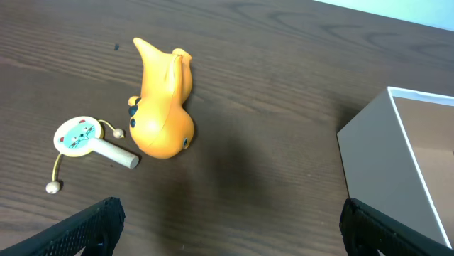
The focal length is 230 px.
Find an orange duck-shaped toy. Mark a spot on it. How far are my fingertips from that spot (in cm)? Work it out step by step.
Where the fingertips would meet: pixel (226, 209), depth ~ 9.5 cm
Orange duck-shaped toy: pixel (161, 124), depth ~ 22.5 cm
Forward = object depth - fingertip depth = 22.5 - 9.5 = 13.0 cm
Right of the fingertips ~ -6.5 cm
Down from the fingertips ~ -3.7 cm
Total distance = sqrt(forward**2 + right**2 + down**2) = sqrt(13.0**2 + (-6.5)**2 + (-3.7)**2) = 15.0 cm
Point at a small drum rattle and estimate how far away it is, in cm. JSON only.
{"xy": [78, 137], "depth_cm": 26.1}
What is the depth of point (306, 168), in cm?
29.3
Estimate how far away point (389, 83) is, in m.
0.402
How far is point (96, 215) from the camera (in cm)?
8.2
